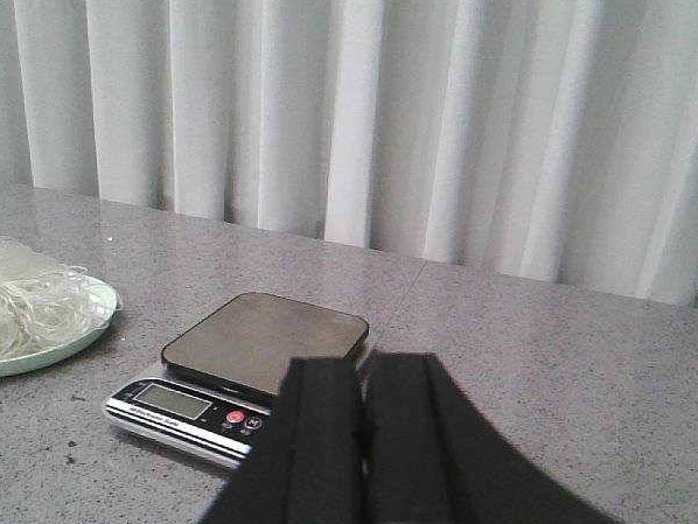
range to the point at (71, 193):
97.9 cm
camera proximity the point at (39, 468) vs the point at (451, 299):
the point at (39, 468)
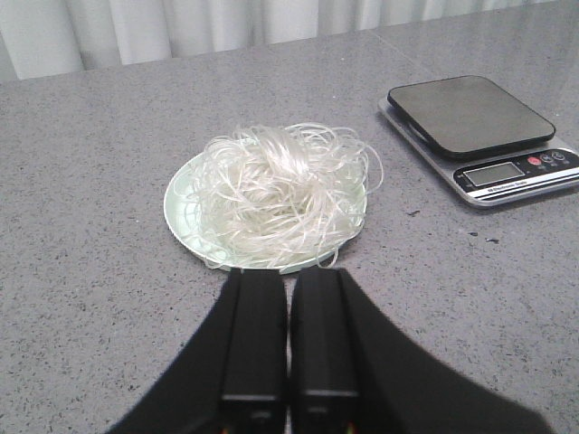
range to the point at (55, 190):
44.2 cm
camera proximity the point at (258, 256) vs the point at (266, 123):
the point at (258, 256)
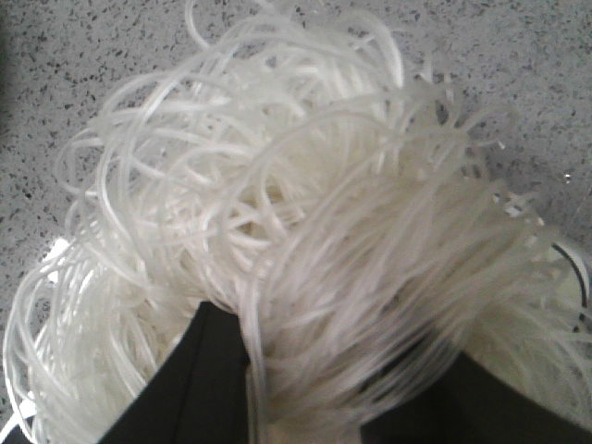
range to the point at (104, 95):
19.5 cm
camera proximity the point at (553, 45) vs the point at (324, 273):
the point at (324, 273)
